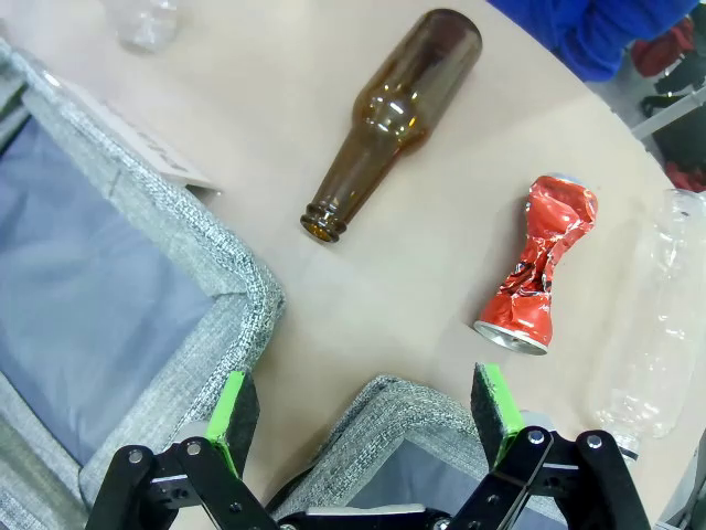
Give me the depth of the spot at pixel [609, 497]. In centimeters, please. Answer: Maybe 7.2 centimeters.
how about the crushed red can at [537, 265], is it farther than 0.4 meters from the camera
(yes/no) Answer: no
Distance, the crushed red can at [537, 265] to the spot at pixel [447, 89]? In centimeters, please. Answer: About 13.1 centimeters, straight-line.
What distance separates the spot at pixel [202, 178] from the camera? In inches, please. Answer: Estimated at 9.6 inches.
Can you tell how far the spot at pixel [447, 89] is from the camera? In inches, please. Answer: Estimated at 9.7 inches.
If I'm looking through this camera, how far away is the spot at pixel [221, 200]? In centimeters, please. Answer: It's 25.7 centimeters away.
